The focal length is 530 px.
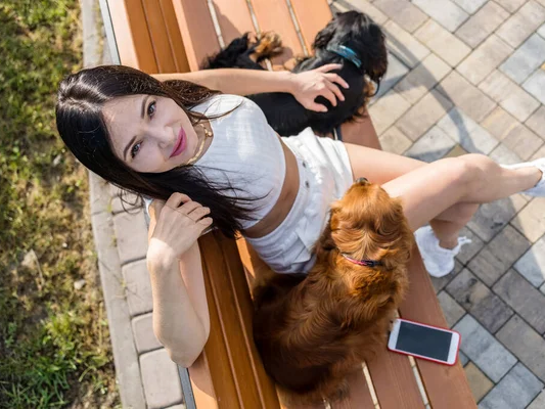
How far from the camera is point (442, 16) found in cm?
394

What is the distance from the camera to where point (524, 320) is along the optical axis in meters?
3.24

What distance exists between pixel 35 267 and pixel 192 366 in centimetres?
217

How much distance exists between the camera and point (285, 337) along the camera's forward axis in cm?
212

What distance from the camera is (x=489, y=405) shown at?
3.14 metres

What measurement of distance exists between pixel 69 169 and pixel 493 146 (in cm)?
303

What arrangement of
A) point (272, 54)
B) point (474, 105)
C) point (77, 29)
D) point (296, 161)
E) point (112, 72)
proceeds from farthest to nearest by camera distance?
point (77, 29) > point (474, 105) > point (272, 54) > point (296, 161) > point (112, 72)

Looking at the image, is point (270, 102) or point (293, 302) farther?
point (270, 102)

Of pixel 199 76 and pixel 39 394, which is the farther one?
pixel 39 394

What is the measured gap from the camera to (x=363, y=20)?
9.92 feet

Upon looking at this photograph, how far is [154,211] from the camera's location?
2131 mm

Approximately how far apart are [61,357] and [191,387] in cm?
180

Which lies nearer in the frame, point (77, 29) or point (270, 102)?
point (270, 102)

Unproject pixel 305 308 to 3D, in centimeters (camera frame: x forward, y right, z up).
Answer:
(209, 13, -41)

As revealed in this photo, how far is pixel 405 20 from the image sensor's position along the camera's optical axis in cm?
397

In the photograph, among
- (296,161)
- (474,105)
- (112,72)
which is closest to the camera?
(112,72)

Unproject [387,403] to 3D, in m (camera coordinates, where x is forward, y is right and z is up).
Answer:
(2.39, 0.52, -0.90)

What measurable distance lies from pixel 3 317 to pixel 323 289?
2.56m

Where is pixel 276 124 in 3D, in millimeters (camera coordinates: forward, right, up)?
(2920, 23, 443)

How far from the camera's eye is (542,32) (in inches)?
149

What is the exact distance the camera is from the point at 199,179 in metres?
2.15

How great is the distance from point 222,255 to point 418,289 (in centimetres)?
96

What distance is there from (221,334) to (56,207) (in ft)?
7.32
